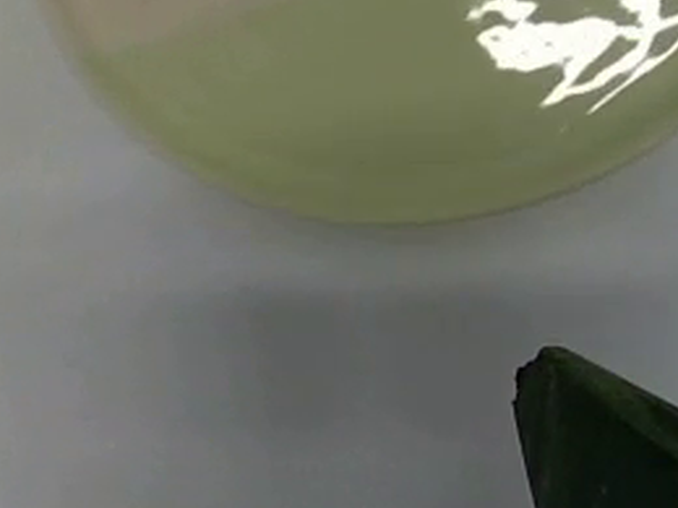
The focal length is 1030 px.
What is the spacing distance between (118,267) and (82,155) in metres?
0.034

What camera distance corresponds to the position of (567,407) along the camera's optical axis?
5.26 inches

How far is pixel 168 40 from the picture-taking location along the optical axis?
268 mm

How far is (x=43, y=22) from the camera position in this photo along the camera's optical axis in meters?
0.284

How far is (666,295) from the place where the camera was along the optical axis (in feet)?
0.803

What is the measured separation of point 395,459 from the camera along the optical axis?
0.877ft

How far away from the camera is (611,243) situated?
24.7 centimetres

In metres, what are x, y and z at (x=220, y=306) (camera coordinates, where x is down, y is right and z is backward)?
(0.014, -0.033, -0.277)

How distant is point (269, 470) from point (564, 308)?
8.9cm

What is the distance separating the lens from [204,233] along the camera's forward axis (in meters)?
0.276

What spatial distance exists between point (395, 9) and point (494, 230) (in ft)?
0.193

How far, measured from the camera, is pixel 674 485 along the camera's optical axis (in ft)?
0.341

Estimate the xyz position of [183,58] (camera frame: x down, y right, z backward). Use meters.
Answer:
(-0.052, -0.041, -0.267)

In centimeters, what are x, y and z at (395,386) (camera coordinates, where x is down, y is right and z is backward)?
(3.4, 1.4, -26.5)

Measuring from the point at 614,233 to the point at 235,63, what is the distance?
0.102 meters

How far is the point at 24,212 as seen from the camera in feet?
0.958

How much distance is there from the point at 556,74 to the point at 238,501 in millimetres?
140
